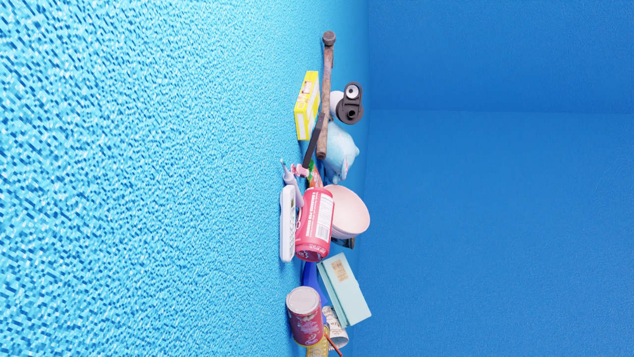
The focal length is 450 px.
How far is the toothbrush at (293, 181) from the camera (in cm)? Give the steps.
Edges: (280, 159), (302, 206)
Real span across the line of sight ≈ 9.4 cm
Span in pixels = √((302 - 280)² + (206 - 159)²) = 52 px
Depth = focal length × real span / span in pixels = 450 × 9.4 / 52 = 81.3 cm
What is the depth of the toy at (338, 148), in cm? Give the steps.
Edges: (341, 127), (332, 183)
Real span across the line of sight ≈ 14.4 cm
Span in pixels = √((341 - 332)² + (183 - 127)²) = 57 px
Depth = focal length × real span / span in pixels = 450 × 14.4 / 57 = 113.7 cm
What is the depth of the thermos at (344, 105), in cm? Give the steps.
Edges: (350, 82), (350, 124)
Real span across the line of sight ≈ 10.6 cm
Span in pixels = 124 - 82 = 42 px
Depth = focal length × real span / span in pixels = 450 × 10.6 / 42 = 113.6 cm
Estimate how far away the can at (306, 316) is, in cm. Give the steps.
Edges: (300, 286), (313, 344)
Real span across the line of sight ≈ 11.9 cm
Span in pixels = √((313 - 300)² + (344 - 286)²) = 59 px
Depth = focal length × real span / span in pixels = 450 × 11.9 / 59 = 90.8 cm
